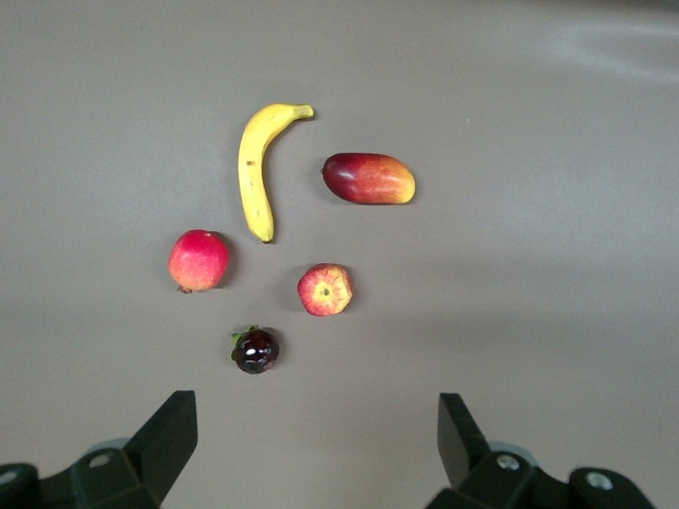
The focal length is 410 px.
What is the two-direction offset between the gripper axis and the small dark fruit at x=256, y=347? 10.6cm left / 8.9cm down
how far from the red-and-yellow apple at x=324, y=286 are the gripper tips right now around 36.1cm
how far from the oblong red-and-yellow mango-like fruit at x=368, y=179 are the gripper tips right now around 39.3cm
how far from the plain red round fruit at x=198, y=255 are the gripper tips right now around 40.0cm
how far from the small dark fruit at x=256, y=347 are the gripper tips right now around 40.2cm
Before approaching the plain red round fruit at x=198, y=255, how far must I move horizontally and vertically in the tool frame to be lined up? 17.2cm left / 3.6cm up
